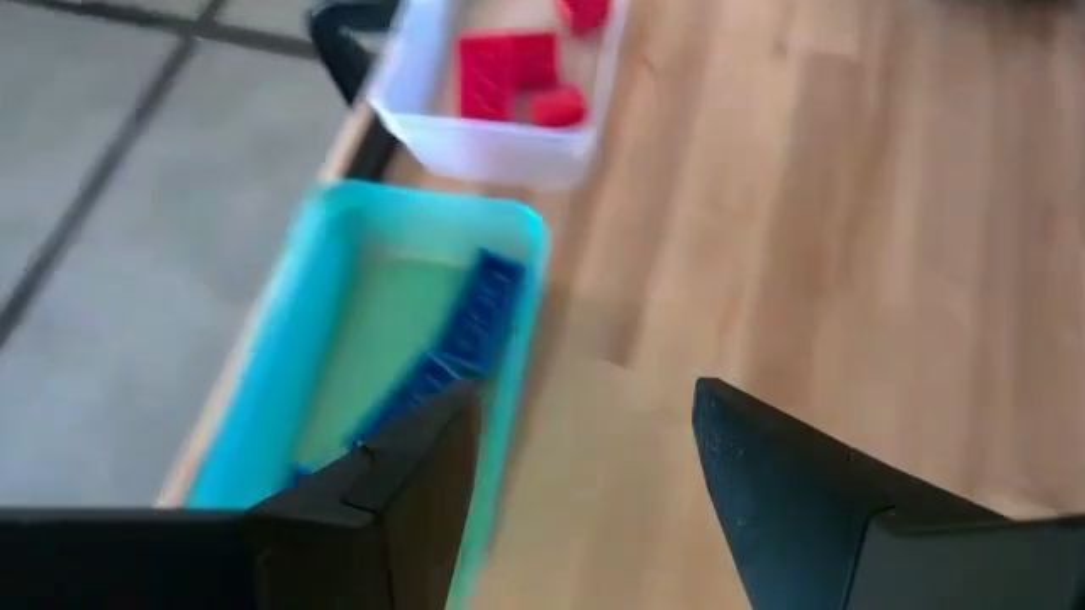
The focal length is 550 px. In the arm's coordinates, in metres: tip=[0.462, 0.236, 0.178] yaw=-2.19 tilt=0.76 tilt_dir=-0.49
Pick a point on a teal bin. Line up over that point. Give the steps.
Teal bin: pixel (390, 322)
Going straight down, the gripper lands at: (612, 488)
Error right in the picture ≈ -0.124 m
Error up in the picture ≈ 0.092 m
Picture right, in the arm's axes = (cos(yaw), sin(yaw)) = (cos(-2.19), sin(-2.19)) = (-0.580, -0.814)
Picture up, in the arm's axes = (-sin(yaw), cos(yaw)) = (0.814, -0.580)
Move = error right · picture right + error up · picture up = -0.124 · (-0.580, -0.814) + 0.092 · (0.814, -0.580) = (0.147, 0.048) m
New position = tip + move = (0.462, 0.236) + (0.147, 0.048) = (0.609, 0.284) m
Length of the move = √(0.147² + 0.048²) = 0.155 m
Lined up already (within 0.02 m)? 0.155 ≥ 0.02, so no
